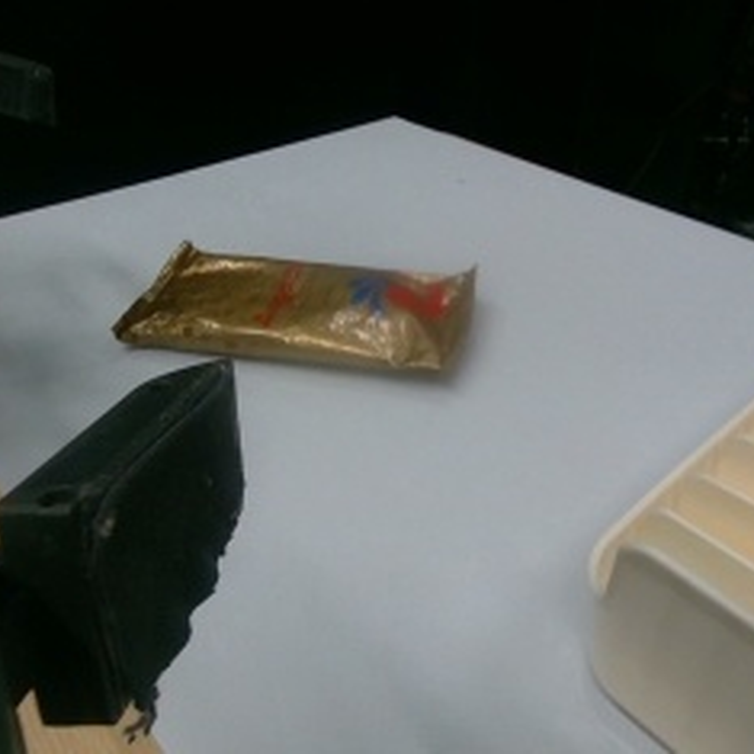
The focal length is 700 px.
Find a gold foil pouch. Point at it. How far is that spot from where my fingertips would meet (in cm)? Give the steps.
Where the fingertips would meet: at (506, 409), depth ~ 11.2 cm
Gold foil pouch: at (232, 306), depth ~ 39.8 cm
Ahead = object depth - fingertip depth = 39.8 - 11.2 = 28.6 cm
Right of the fingertips ~ -13.4 cm
Down from the fingertips ~ -4.2 cm
Total distance = sqrt(ahead**2 + right**2 + down**2) = sqrt(28.6**2 + (-13.4)**2 + (-4.2)**2) = 31.9 cm
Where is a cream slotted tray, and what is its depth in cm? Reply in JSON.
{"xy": [749, 662], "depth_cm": 16.9}
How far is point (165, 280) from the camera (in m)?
0.420
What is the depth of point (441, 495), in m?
0.313
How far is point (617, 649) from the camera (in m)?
0.213
